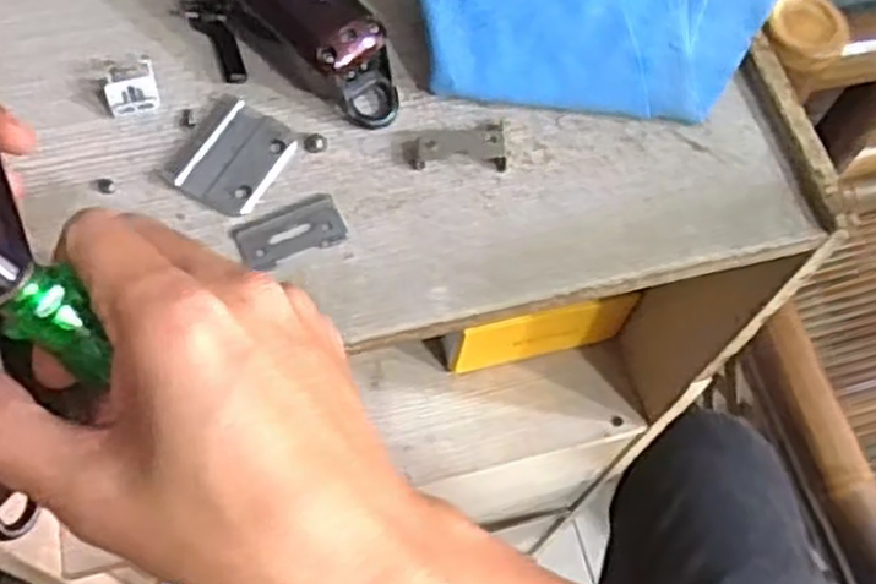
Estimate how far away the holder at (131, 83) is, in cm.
38.9
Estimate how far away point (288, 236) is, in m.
0.366
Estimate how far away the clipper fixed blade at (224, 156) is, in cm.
37.9
